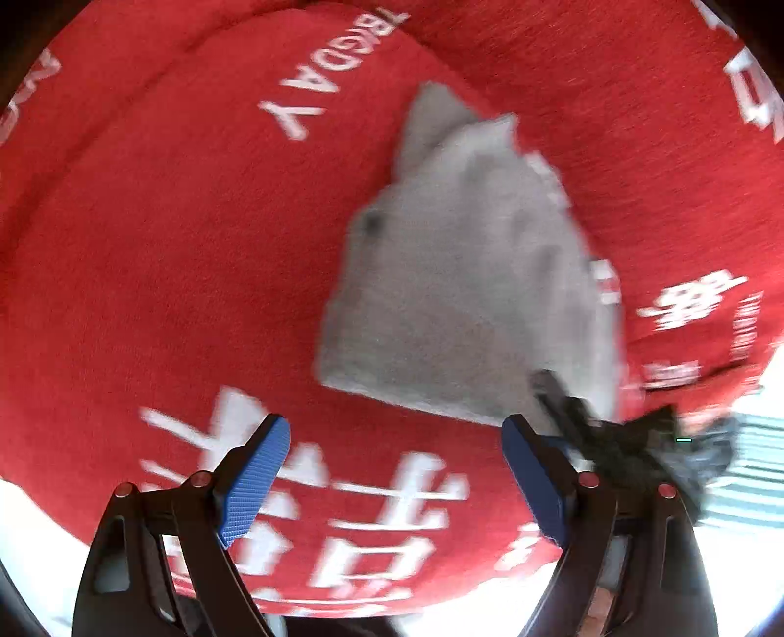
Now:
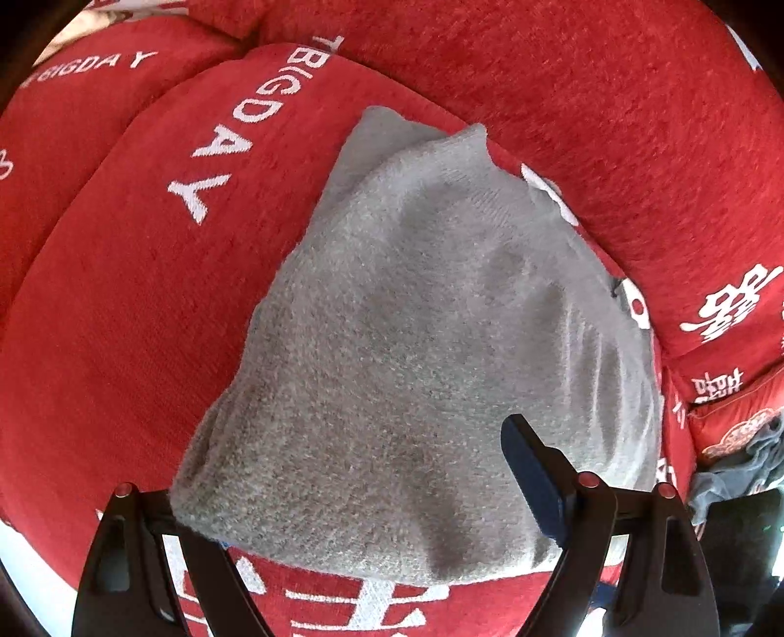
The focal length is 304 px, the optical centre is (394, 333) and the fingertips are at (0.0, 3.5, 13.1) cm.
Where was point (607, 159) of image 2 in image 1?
[604, 160]
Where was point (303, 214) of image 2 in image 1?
[386, 155]
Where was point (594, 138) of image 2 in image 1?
[598, 142]
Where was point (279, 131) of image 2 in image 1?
[360, 82]
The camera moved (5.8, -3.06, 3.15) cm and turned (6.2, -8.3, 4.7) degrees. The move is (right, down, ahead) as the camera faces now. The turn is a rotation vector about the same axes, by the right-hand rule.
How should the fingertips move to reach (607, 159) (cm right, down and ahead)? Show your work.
In image 1: (604, 160)
Lens distortion: too large to triangulate
Depth by eye ≈ 17.5 cm
Right of the camera ≈ 17.9 cm
Down from the camera ≈ -14.5 cm
From the fingertips = (right, down, depth) - fingertips = (17.9, -14.5, 17.5) - (0.0, 3.5, 13.1) = (17.9, -18.0, 4.4) cm
If I closed now, would that point be between the fingertips? no
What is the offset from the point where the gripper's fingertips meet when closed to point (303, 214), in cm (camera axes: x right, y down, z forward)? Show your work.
In image 1: (386, 155)
Lens distortion: significant, but it mostly cancels in the depth
Without the rotation = (386, 155) rotated by (-6.2, 8.3, -4.7) degrees = (417, 196)
Shift in x = 417 - 303 = 114 px
Pixels from centre = 417 - 394 = 23 px
Depth = (focal length · move right - pixels from centre · move ahead) / shift = (304 · 5.8 - 23 · 3.15) / 114 = (1763.2 - 72.45) / 114 = 1690.75 / 114 = 14.8 cm
Right of the camera ≈ -4.9 cm
Down from the camera ≈ -6.3 cm
From the fingertips = (right, down, depth) - fingertips = (-4.9, -6.3, 14.8) - (0.0, 3.5, 13.1) = (-4.9, -9.8, 1.7) cm
If I closed now, would that point be between the fingertips? no
